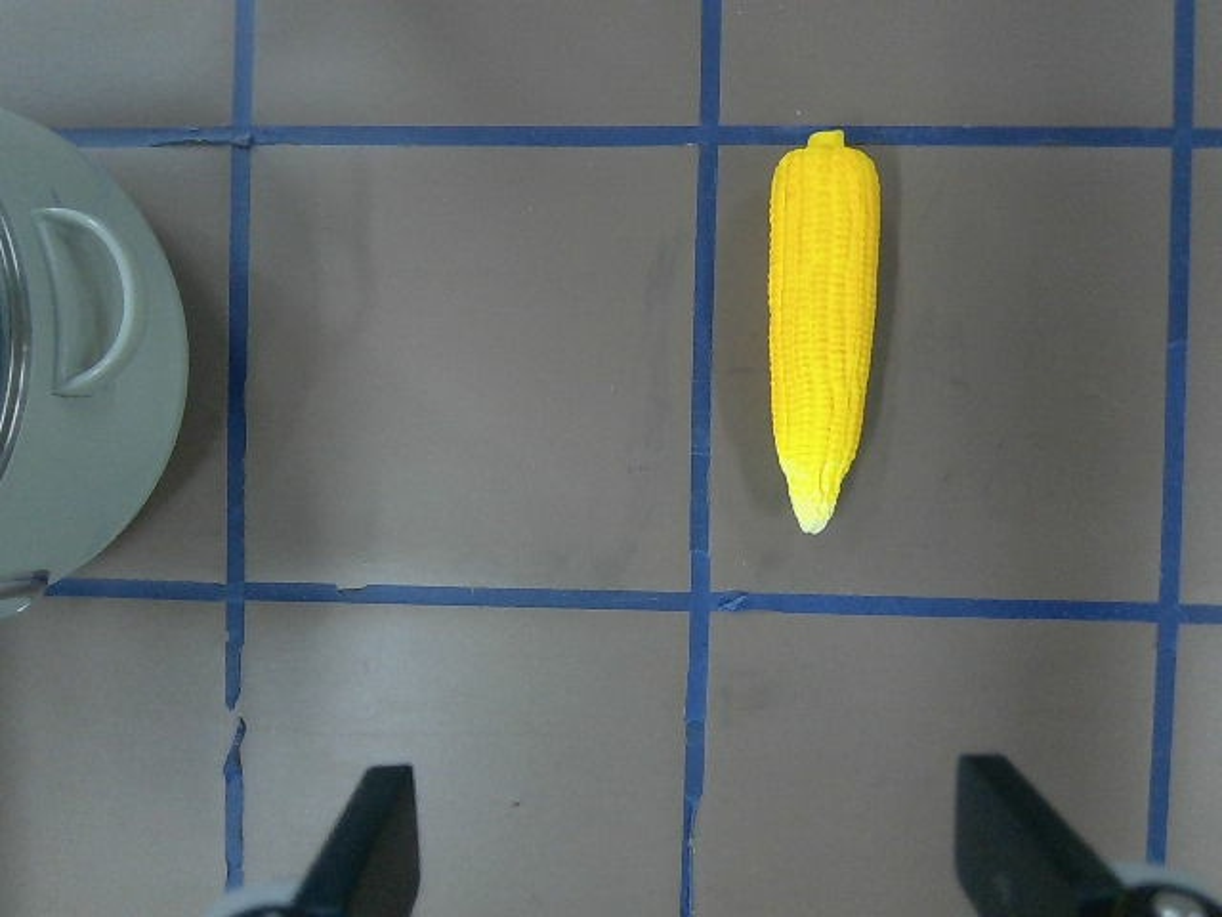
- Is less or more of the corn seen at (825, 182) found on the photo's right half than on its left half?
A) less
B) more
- B
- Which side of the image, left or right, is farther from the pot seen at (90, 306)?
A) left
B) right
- B
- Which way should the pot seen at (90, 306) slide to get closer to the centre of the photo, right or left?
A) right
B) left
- A
